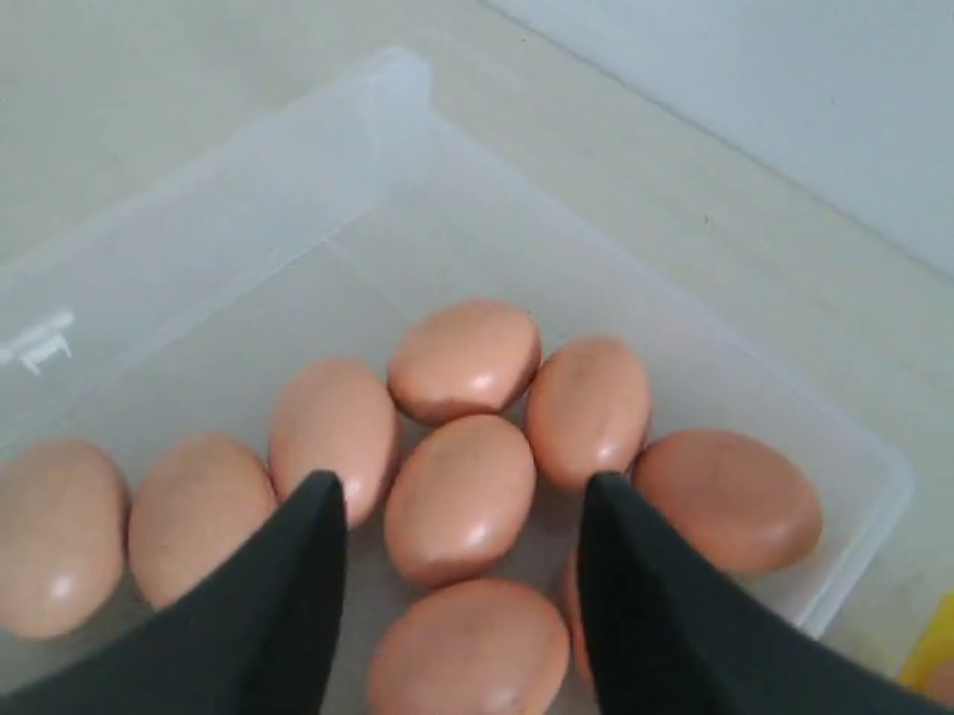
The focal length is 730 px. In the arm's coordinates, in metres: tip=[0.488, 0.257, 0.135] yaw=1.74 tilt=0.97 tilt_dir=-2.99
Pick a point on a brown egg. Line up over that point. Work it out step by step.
Brown egg: at (482, 647)
Spot straight below the gripper: (456, 650)
Offset right in the picture: about 0.006 m
Offset up in the picture: about 0.000 m
Picture right, in the arm's axes = (cos(yaw), sin(yaw)) = (cos(1.74), sin(1.74)) = (-0.168, 0.986)
Picture up, in the arm's axes = (-sin(yaw), cos(yaw)) = (-0.986, -0.168)
Move = offset right * picture right + offset up * picture up = 0.006 * (-0.168, 0.986) + 0.000 * (-0.986, -0.168) = (-0.001, 0.006) m
New position = tip + move = (0.488, 0.257) + (-0.001, 0.006) = (0.487, 0.263) m
Distance to move = sqrt((-0.001)^2 + 0.006^2) = 0.006 m
Lined up already (within 0.02 m)? 0.006 < 0.02, so yes
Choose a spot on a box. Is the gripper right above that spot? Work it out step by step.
Box: at (349, 216)
Spot straight below the gripper: (456, 650)
Offset right in the picture: about -0.051 m
Offset up in the picture: about 0.187 m
Picture right, in the arm's axes = (cos(yaw), sin(yaw)) = (cos(1.74), sin(1.74)) = (-0.168, 0.986)
Picture up, in the arm's axes = (-sin(yaw), cos(yaw)) = (-0.986, -0.168)
Move = offset right * picture right + offset up * picture up = -0.051 * (-0.168, 0.986) + 0.187 * (-0.986, -0.168) = (-0.176, -0.082) m
New position = tip + move = (0.488, 0.257) + (-0.176, -0.082) = (0.312, 0.175) m
Distance to move = sqrt((-0.176)^2 + (-0.082)^2) = 0.194 m
Lined up (within 0.02 m)? 0.194 >= 0.02, so no
